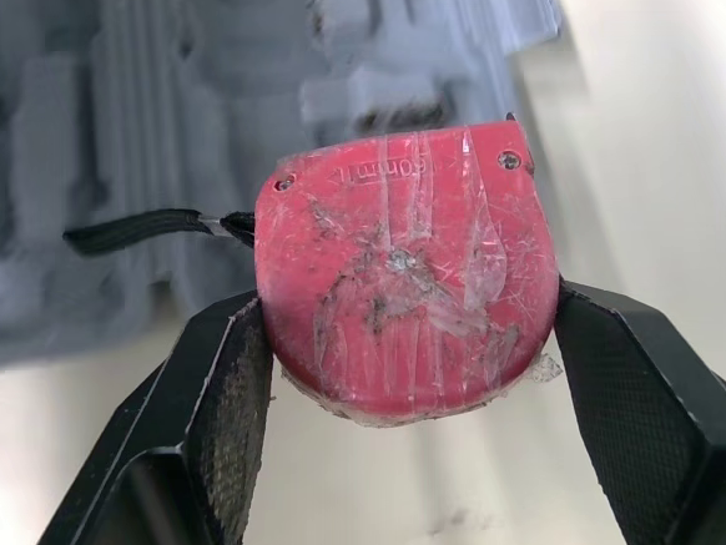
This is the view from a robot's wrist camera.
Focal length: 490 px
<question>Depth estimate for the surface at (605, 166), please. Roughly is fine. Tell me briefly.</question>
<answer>Maybe 18 cm.</answer>
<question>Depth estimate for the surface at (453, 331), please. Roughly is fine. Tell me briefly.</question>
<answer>Maybe 9 cm.</answer>
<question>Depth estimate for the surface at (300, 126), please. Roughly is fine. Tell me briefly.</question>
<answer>Maybe 17 cm.</answer>
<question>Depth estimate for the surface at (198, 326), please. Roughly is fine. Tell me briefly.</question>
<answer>Maybe 8 cm.</answer>
